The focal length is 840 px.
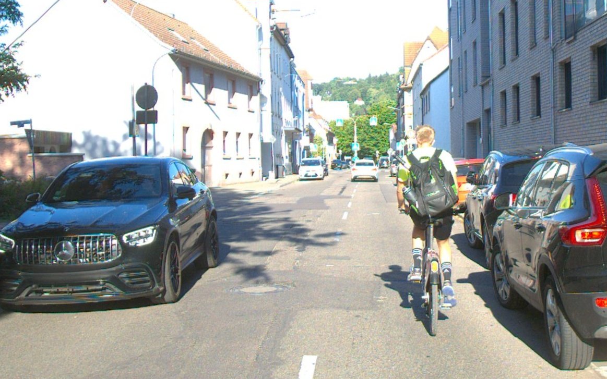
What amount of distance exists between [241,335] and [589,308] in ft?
10.3

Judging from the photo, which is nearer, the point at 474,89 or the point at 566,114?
the point at 566,114

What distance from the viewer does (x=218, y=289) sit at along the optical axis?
1019cm

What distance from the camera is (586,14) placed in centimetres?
2006

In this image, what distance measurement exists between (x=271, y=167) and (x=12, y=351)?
189 ft

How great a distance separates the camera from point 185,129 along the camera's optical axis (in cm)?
4495

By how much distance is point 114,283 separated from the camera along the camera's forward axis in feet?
30.9

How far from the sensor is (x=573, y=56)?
68.2 feet

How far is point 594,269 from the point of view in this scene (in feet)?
19.2

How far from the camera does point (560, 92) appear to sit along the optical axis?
73.3 feet

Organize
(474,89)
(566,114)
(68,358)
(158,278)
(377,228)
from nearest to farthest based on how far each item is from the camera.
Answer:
(68,358) → (158,278) → (377,228) → (566,114) → (474,89)

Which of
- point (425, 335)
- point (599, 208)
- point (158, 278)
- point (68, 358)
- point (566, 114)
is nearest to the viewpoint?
point (599, 208)

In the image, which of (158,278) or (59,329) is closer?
(59,329)

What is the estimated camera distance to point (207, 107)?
4792 cm

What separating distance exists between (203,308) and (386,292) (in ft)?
7.42

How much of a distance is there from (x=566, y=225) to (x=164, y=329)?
12.6ft

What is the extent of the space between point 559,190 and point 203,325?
3.60 meters

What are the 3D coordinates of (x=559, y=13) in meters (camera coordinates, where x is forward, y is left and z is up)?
(22.21, -6.87, 4.51)

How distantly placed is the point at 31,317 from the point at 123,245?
1193 mm

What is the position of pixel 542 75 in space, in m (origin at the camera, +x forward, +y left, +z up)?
(24.43, -7.03, 3.19)

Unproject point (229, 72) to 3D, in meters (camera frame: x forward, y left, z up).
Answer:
(51.51, 4.49, 6.83)

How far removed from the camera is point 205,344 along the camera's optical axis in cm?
727

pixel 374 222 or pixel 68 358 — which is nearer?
pixel 68 358
